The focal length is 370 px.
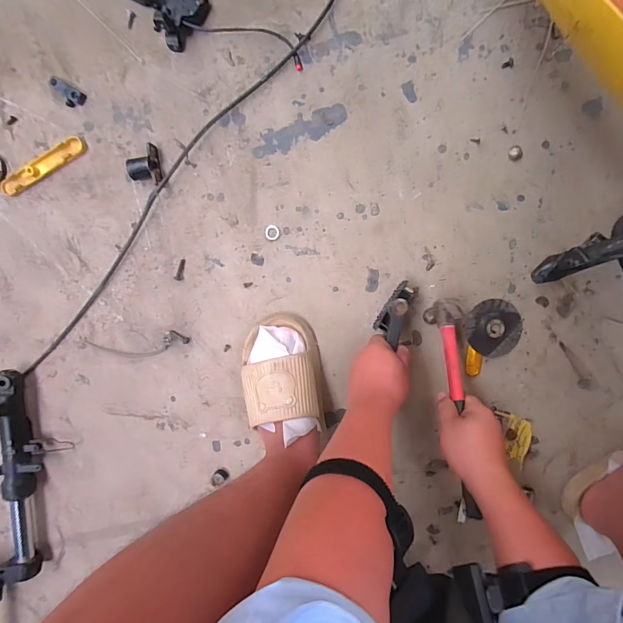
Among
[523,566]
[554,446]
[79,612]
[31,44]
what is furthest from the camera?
[31,44]

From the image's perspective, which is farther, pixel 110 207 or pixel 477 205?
pixel 110 207

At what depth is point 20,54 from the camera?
0.625m

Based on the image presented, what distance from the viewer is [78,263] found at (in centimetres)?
64.8

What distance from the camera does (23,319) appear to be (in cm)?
67.0

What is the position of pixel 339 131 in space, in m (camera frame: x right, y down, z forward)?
(0.045, -0.264, 0.556)

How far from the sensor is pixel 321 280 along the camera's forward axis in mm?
584

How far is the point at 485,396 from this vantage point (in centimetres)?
56.6

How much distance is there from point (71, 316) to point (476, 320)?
0.644 meters

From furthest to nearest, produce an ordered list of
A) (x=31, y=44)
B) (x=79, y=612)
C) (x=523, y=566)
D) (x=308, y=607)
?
(x=31, y=44) → (x=523, y=566) → (x=79, y=612) → (x=308, y=607)

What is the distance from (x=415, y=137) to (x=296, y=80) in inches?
7.60

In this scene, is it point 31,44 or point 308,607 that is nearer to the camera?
point 308,607

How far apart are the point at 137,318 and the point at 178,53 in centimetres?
40.6

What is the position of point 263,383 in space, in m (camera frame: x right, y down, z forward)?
(-0.066, 0.106, 0.551)

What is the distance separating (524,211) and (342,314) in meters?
0.314

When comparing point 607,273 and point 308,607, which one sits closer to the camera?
point 308,607

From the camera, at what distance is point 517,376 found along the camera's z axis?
55.7 cm

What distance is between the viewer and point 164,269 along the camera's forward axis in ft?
2.048

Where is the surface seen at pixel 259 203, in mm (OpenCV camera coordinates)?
(-75, -164, 587)

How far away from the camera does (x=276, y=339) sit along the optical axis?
560mm

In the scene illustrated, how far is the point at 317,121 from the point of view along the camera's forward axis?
1.842ft

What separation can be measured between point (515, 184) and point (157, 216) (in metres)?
0.548

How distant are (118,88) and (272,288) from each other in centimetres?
37.6
